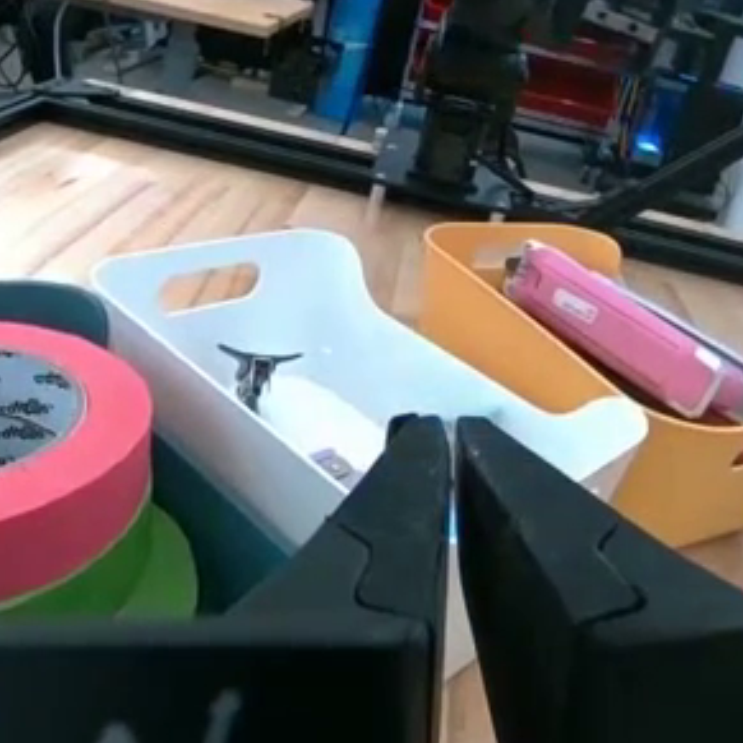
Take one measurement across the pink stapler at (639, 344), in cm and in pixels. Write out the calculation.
Physical size ≈ 14.6 cm
Edges: (515, 260), (735, 409)
Size in the image = sqrt((735 - 515)^2 + (409 - 260)^2) = 266 px
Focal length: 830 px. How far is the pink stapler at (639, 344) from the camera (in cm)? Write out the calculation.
Distance = focal length * physical size / size in the image = 830 * 14.6 / 266 = 45.6 cm
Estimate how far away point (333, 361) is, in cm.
42.6
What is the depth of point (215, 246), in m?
0.368
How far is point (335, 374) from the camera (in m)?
0.426
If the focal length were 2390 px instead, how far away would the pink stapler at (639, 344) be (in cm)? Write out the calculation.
Distance = focal length * physical size / size in the image = 2390 * 14.6 / 266 = 131.2 cm
